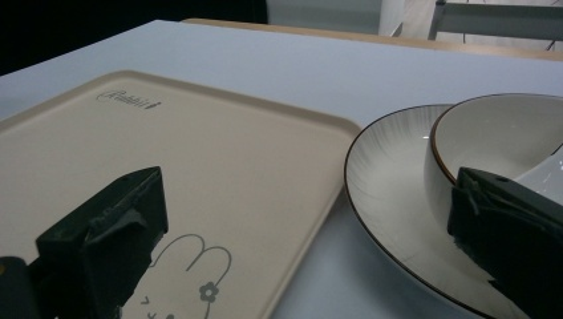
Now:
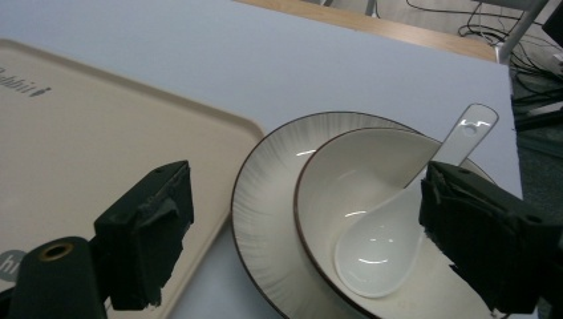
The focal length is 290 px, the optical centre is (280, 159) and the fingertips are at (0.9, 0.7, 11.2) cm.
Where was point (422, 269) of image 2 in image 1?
out of view
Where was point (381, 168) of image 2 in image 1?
[509, 146]
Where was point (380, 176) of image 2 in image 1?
[508, 155]
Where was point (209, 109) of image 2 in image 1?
[302, 112]
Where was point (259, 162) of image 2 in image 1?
[365, 150]
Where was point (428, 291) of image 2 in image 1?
out of view
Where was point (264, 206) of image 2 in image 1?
[373, 191]
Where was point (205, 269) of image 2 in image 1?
[317, 250]
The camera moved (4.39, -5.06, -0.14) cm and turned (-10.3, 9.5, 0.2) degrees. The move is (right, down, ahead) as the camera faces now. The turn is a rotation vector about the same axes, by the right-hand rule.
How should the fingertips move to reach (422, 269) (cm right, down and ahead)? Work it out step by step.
In image 1: out of view, so can't triangulate
Depth by eye: about 18.2 cm
Right of the camera = (x - centre x) * depth / focal length = (422 - 280) * 18.2 / 290 = 8.9 cm
Down from the camera = (y - centre y) * depth / focal length = (269 - 159) * 18.2 / 290 = 6.9 cm
From the fingertips = (right, down, depth) - fingertips = (8.9, 6.9, 18.2) - (0.9, 0.7, 11.2) = (8.0, 6.2, 7.0) cm
If I closed now, would that point be between the fingertips? no
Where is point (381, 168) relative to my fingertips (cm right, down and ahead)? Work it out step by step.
In image 1: (509, 146)
Lens distortion: small
With the camera's turn undone = (509, 146) rotated by (10.3, -9.5, -0.2) degrees = (443, 96)
Shift in y = 96 - 168 = -72 px
Pixels from centre = 96 - 159 = -63 px
Depth = (focal length * move down - pixels from centre * move ahead) / shift = (290 * (-5.06) - (-63) * (-0.14)) / (-72) = (-1467.4 - 8.82) / (-72) = -1476.22 / (-72) = 20.5 cm
Right of the camera = (x - centre x) * depth / focal length = (381 - 280) * 20.5 / 290 = 7.1 cm
Down from the camera = (y - centre y) * depth / focal length = (168 - 159) * 20.5 / 290 = 0.6 cm
From the fingertips = (right, down, depth) - fingertips = (7.1, 0.6, 20.5) - (0.9, 0.7, 11.2) = (6.2, -0.1, 9.3) cm
If I closed now, would that point be between the fingertips? no
